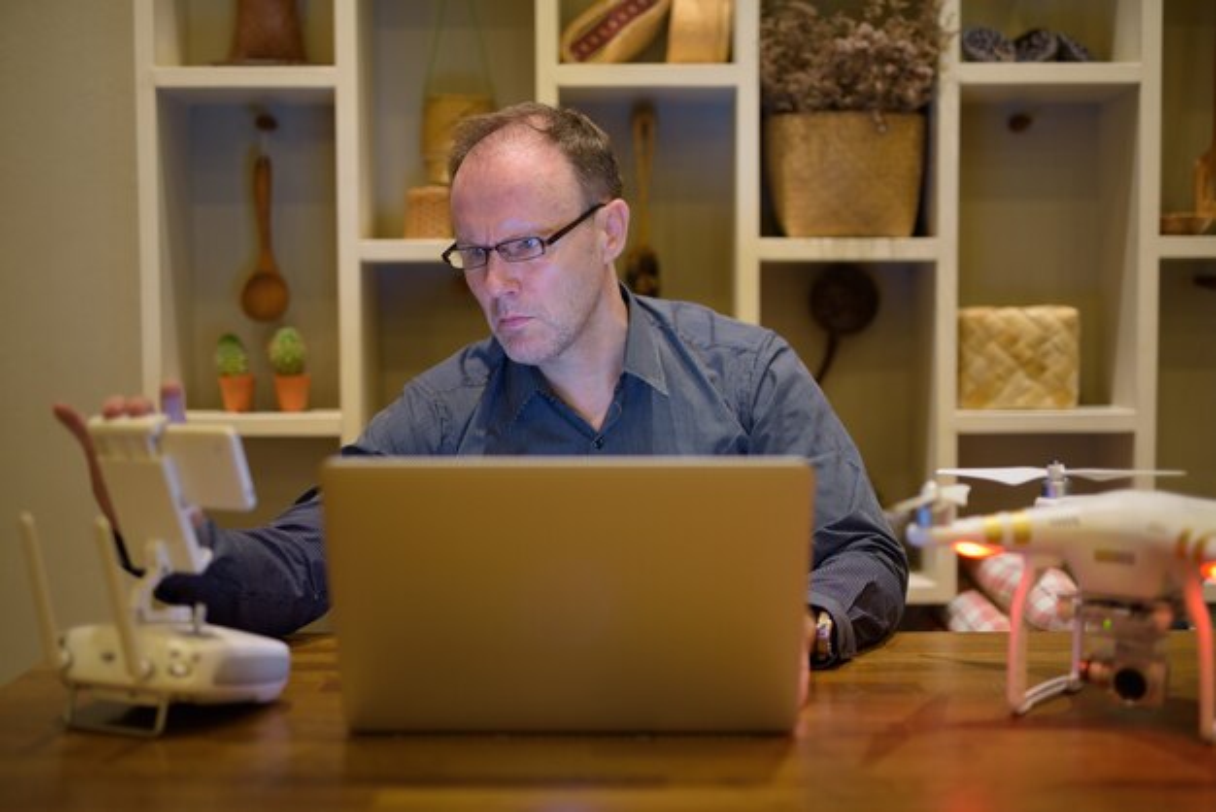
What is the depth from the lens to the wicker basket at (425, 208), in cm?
275.0
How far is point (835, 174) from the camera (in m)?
2.686
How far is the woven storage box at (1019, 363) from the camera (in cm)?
276.2
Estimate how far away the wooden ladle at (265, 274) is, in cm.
291.4
